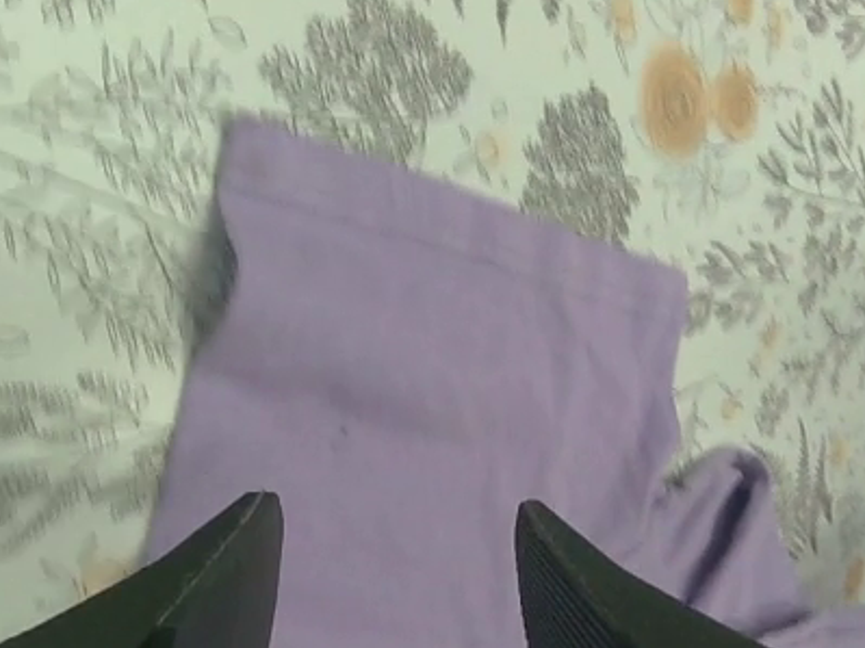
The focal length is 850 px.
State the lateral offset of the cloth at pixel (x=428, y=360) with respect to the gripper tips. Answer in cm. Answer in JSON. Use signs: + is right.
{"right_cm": 0.9}

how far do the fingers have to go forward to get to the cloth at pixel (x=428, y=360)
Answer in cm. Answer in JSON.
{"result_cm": 9.3}

